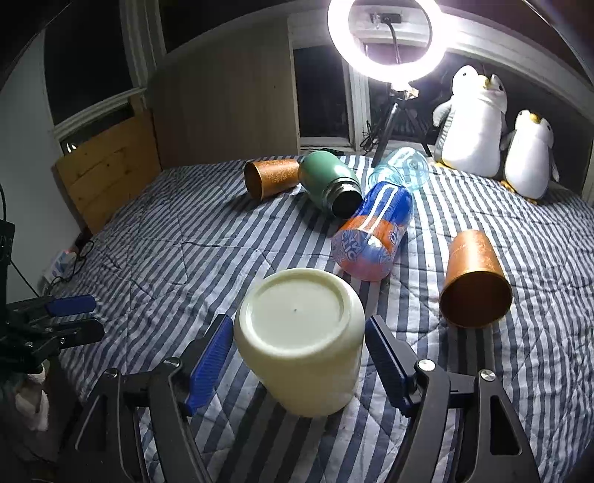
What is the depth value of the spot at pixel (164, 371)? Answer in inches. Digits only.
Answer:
2.6
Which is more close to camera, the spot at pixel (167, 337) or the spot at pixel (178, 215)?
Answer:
spot at pixel (167, 337)
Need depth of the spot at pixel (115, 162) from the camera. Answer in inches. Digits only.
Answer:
21.0
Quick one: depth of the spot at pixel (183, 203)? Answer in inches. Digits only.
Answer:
18.4
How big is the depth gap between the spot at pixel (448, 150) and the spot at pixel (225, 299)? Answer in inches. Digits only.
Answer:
6.6
